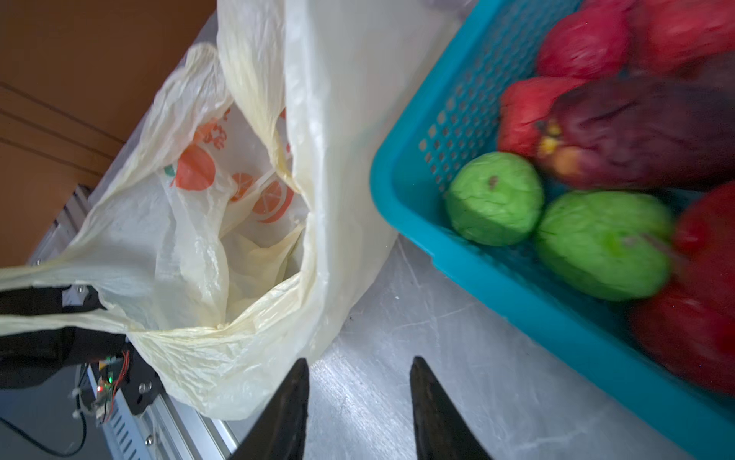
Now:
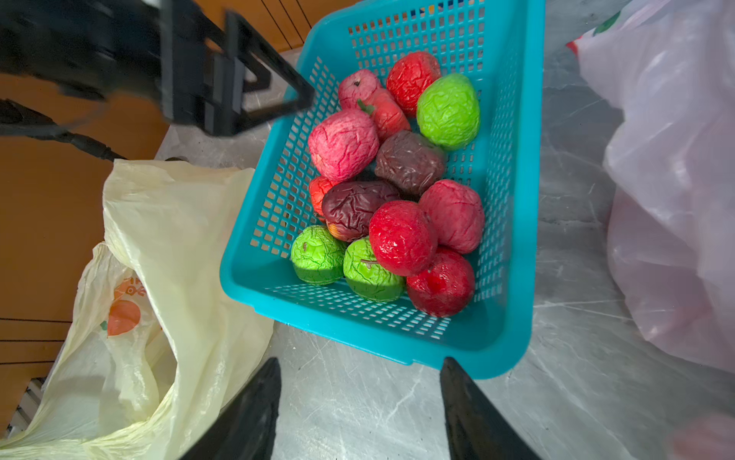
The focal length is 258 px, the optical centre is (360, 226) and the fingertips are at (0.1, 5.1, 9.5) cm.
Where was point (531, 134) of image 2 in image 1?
out of view
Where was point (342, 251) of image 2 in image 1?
[543, 209]
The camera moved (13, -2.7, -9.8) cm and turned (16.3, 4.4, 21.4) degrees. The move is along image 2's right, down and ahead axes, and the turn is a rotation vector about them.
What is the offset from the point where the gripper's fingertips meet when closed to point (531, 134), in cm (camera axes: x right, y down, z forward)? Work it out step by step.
Same point in image 1: out of view, so can't triangulate
Depth by eye ≈ 18.3 cm
Right of the camera ≈ 12.2 cm
Down from the camera ≈ -6.1 cm
Offset = (right, down, depth) - fingertips = (12.2, -6.1, 18.3) - (0.1, 5.1, 9.5) = (12.1, -11.2, 8.8) cm
Between the fingers? no
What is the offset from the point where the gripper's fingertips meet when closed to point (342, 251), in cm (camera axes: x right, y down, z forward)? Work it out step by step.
Same point in image 1: (543, 209)
Lens distortion: small
Corrected for the turn = (543, 209) rotated by (-16.3, -4.4, -21.4) degrees = (509, 222)
Disparity in x = 509 - 342 = 167 px
Pixels from centre = 509 - 360 = 149 px
Depth = (focal length × move right - pixels from centre × move ahead) / disparity = (258 × 13 - 149 × (-9.8)) / 167 = (3354 - (-1460.2)) / 167 = 4814.2 / 167 = 28.8 cm
Right of the camera ≈ -2.0 cm
Down from the camera ≈ 2.6 cm
Offset = (right, down, depth) - fingertips = (-2.0, 2.6, 28.8) - (0.1, 5.1, 9.5) = (-2.1, -2.5, 19.3) cm
Between the fingers? no
